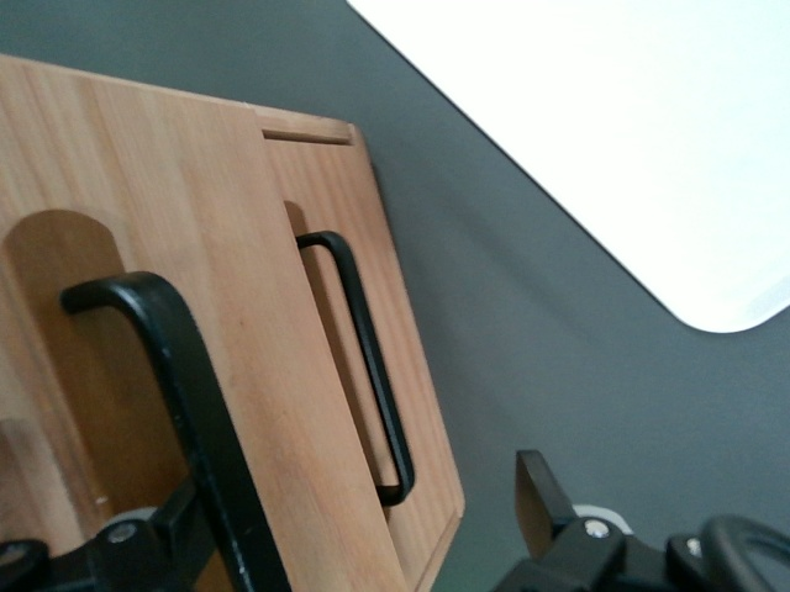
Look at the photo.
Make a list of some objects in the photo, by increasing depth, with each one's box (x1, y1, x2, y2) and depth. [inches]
wooden cabinet: [0, 58, 463, 592]; 5.9 in
white board: [349, 0, 790, 332]; 11.6 in

